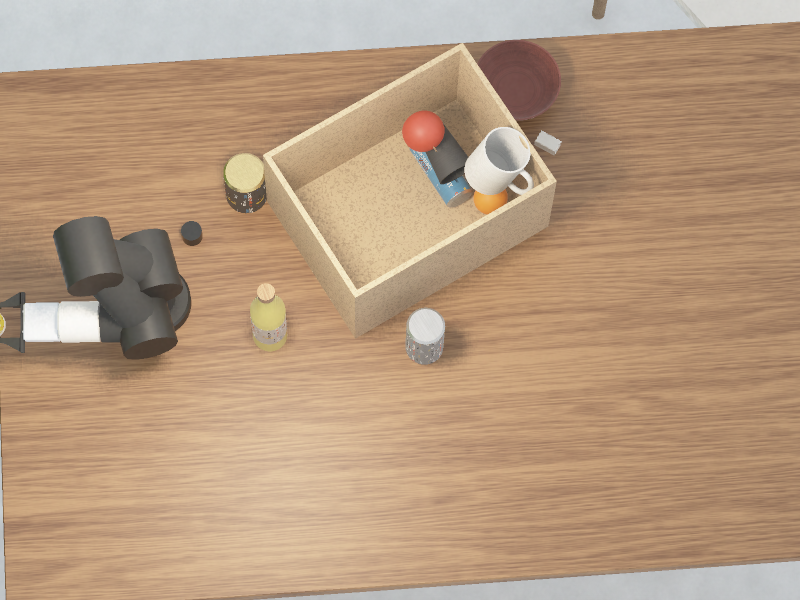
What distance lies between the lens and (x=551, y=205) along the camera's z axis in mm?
4794

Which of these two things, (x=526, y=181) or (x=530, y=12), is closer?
(x=526, y=181)

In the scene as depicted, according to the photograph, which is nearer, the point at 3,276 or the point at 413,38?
the point at 3,276

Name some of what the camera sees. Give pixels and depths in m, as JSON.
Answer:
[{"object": "cylinder", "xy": [191, 233], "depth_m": 4.851}, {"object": "bottle", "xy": [268, 319], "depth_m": 4.668}]

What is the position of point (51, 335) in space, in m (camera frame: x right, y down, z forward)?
(-0.587, 0.060, 4.662)

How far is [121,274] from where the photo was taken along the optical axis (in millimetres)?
4505

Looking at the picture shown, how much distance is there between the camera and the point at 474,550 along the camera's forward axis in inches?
185.18

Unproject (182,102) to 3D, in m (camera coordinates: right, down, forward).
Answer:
(-0.390, -0.354, 4.962)

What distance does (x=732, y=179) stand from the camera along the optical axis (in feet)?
16.171

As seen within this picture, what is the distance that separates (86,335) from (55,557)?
383mm

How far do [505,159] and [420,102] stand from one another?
196mm

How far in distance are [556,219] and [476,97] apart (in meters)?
0.263

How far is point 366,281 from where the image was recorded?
15.925ft

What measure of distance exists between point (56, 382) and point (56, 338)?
15.0cm

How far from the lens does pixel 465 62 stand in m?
4.778

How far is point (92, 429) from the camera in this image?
15.627ft

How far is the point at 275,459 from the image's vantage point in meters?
4.750
